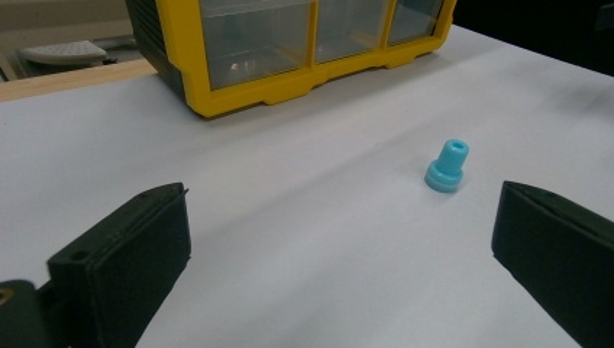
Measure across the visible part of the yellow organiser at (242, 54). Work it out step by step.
True size ≈ 33.5 cm
Edge pixels: (146, 58), (413, 58)
Size in pixels = 413 - 146 = 267 px
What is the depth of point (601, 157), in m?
0.303
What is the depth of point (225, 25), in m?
0.257
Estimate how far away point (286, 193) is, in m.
0.232
